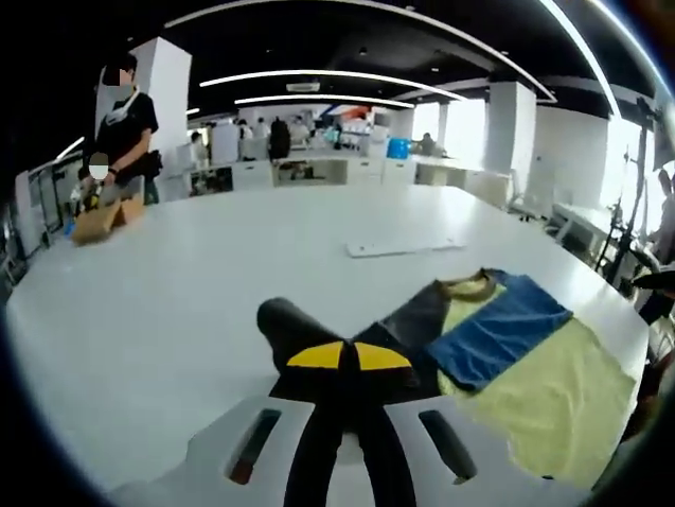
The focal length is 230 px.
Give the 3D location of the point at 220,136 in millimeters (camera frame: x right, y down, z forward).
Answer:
(-1132, -1110, 1735)

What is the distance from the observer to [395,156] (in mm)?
2354

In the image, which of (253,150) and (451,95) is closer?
(253,150)

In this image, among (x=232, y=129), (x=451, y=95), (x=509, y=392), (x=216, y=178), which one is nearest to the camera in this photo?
(x=509, y=392)

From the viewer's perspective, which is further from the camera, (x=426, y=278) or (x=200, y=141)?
(x=200, y=141)

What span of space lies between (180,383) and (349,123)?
6171 mm

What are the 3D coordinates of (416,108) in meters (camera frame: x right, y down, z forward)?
(2.398, -4.435, 5.547)

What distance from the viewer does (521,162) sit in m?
2.941

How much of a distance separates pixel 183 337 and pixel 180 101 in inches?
121.11

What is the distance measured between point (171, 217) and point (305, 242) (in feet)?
1.841

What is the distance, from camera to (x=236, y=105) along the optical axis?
4898mm

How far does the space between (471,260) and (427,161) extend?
2.527m

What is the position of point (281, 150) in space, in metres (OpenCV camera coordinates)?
(-0.548, -0.987, 1.955)

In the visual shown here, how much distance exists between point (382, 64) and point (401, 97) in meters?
2.144

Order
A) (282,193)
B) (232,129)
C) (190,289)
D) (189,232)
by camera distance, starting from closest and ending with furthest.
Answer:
(190,289) → (189,232) → (282,193) → (232,129)

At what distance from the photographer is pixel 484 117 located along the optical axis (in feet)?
11.648

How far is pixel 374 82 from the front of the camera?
15.889ft

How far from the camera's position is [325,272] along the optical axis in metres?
0.381

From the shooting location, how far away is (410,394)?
0.217 feet

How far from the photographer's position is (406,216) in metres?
0.625

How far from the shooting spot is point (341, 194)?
81.4 centimetres

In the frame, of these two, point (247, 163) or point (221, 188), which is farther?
point (221, 188)

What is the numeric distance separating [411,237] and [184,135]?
9.941ft
